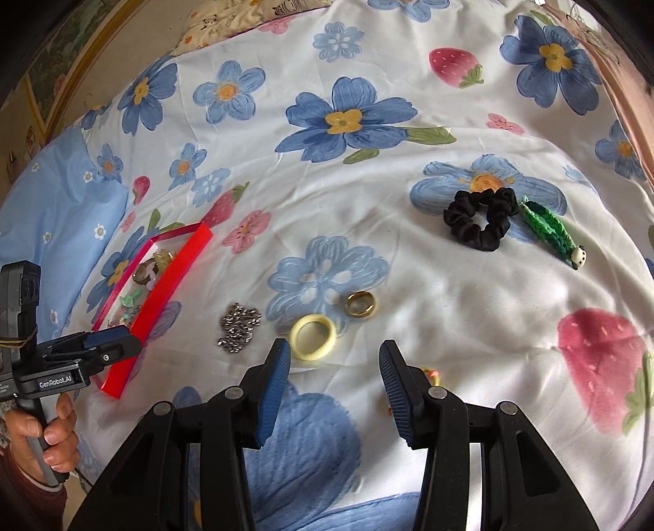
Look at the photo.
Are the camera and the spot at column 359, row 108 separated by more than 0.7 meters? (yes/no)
no

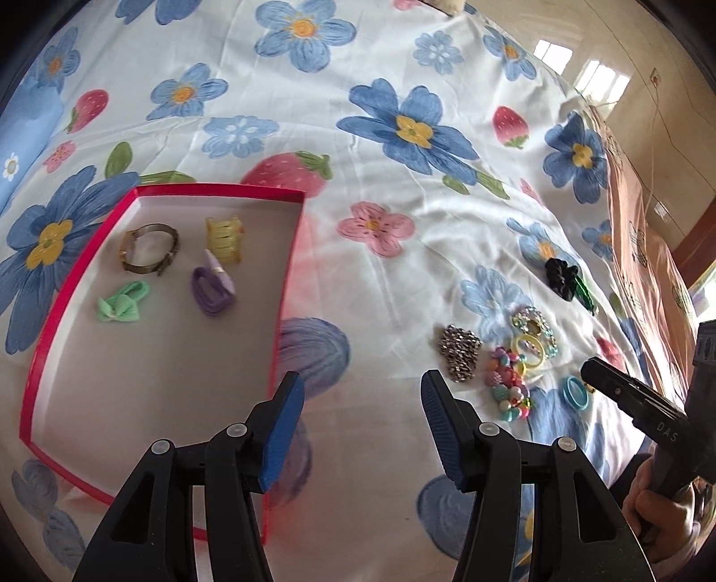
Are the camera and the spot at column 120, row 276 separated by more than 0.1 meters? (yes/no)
yes

